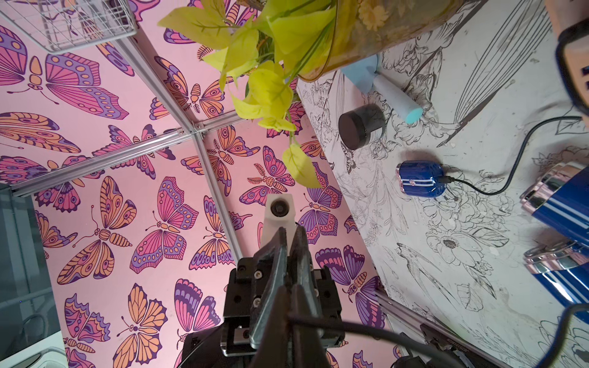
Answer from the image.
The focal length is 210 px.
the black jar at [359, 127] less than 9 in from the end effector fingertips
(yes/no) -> no
